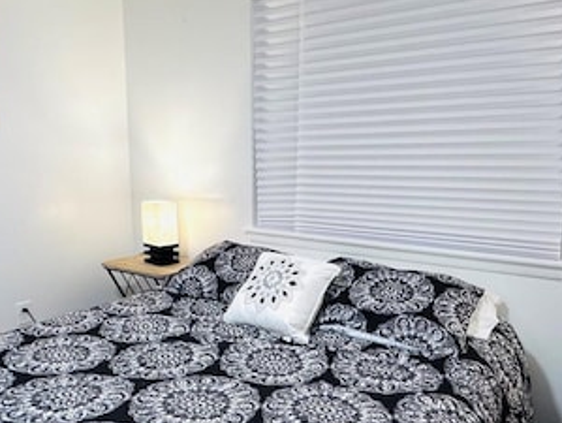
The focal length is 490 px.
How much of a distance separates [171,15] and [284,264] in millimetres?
1797

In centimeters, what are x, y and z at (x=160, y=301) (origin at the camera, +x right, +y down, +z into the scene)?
(-56, 43, 229)

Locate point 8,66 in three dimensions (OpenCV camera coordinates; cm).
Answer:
(-148, -78, 271)

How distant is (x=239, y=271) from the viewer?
2.31 metres

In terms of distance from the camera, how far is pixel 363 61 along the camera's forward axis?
93.0 inches

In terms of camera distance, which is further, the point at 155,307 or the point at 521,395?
the point at 155,307

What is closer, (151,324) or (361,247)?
(151,324)

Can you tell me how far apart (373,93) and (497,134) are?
597 millimetres

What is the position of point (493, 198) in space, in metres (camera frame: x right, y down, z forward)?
(0.91, -0.05, 2.10)

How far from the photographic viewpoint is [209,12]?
285 centimetres

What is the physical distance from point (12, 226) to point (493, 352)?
2.53m

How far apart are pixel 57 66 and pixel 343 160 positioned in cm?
180

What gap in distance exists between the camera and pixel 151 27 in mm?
3121

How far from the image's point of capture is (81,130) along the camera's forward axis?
10.1ft

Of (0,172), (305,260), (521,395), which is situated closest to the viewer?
(521,395)

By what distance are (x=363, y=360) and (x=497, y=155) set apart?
3.47 ft

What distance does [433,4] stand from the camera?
2177 millimetres

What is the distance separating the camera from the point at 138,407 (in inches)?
52.1

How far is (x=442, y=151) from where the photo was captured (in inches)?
86.5

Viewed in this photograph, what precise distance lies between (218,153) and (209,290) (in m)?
0.94

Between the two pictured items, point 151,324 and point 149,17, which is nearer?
point 151,324

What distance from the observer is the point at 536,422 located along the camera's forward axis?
2.07m

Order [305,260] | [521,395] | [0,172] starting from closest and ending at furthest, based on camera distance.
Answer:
1. [521,395]
2. [305,260]
3. [0,172]
